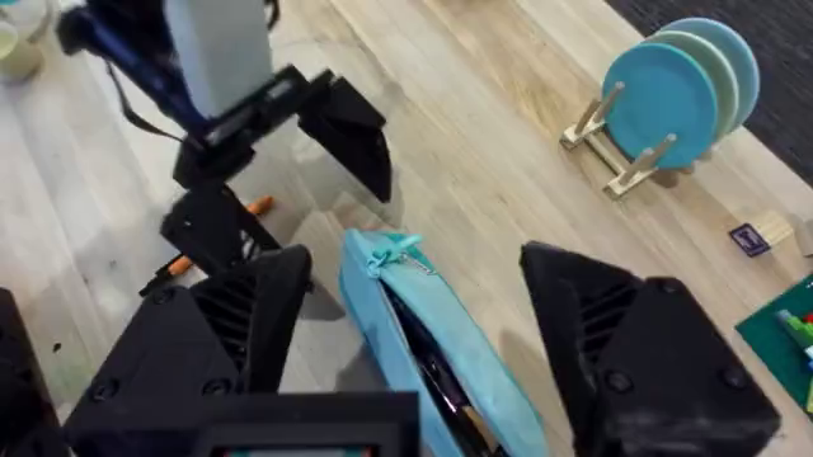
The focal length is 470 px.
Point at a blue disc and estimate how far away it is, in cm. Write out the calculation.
Position in the image: (665, 105)
Edge pixels: (659, 43), (659, 166)
Size in the image = 166 - 43 = 123 px
Physical size ~ 11.1 cm
Distance from the camera = focal length * physical size / size in the image = 470 * 11.1 / 123 = 42.4 cm
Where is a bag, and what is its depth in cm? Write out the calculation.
Position in the image: (433, 351)
Edge pixels: (388, 383), (475, 324)
Size in the image = sqrt((475 - 388)**2 + (383 - 324)**2) = 105 px
Physical size ~ 7.9 cm
Distance from the camera = focal length * physical size / size in the image = 470 * 7.9 / 105 = 35.4 cm
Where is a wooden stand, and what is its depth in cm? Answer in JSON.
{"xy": [633, 172], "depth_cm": 42.4}
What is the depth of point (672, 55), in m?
0.38
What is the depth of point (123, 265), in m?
0.44
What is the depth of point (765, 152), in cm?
47.1
